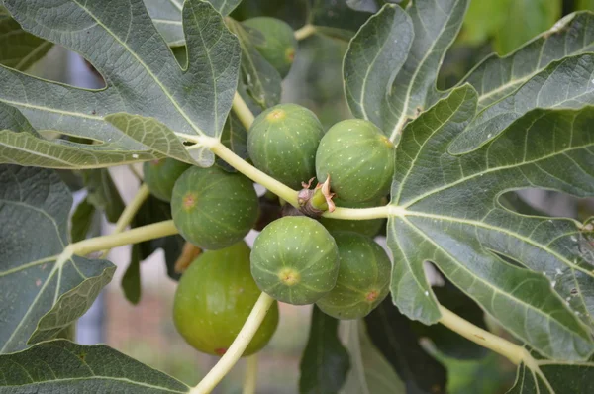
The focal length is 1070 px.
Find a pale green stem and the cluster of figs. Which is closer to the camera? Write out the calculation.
Pale green stem: pixel (122, 238), depth: about 51.8 cm
Cluster of figs: pixel (289, 238), depth: about 44.4 cm
Compare the depths: 44.4 < 51.8
Closer to the camera: cluster of figs
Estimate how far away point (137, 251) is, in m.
0.629
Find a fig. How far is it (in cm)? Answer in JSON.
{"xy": [220, 302], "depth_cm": 51.5}
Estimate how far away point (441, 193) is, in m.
0.465
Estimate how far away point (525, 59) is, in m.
0.525
